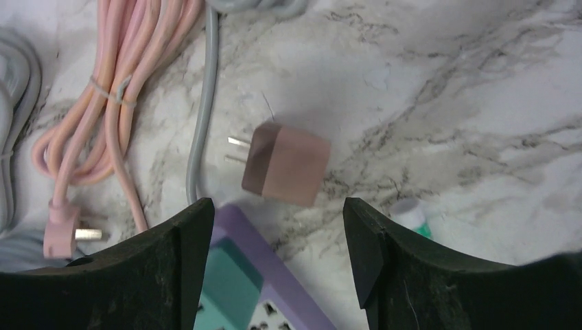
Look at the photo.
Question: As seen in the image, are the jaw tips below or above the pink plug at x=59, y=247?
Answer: above

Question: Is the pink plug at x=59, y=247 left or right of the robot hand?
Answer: left

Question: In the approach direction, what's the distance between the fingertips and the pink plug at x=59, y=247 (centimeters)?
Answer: 0.8

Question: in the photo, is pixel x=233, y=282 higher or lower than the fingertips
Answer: lower

